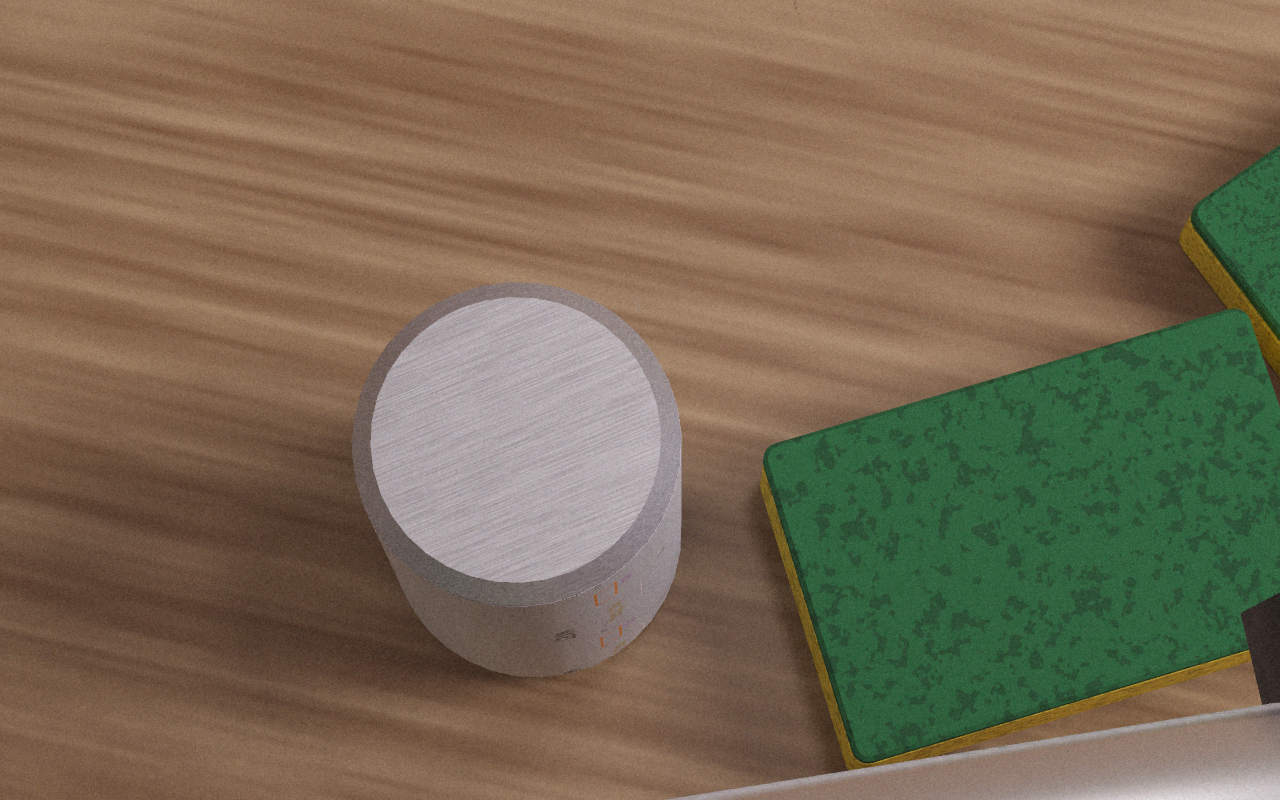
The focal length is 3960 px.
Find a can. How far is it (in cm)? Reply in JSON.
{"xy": [523, 476], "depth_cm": 78.8}
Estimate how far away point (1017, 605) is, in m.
0.867
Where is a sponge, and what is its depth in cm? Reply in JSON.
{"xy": [1034, 539], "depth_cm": 87.0}
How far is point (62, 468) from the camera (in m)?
0.913
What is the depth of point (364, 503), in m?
0.791
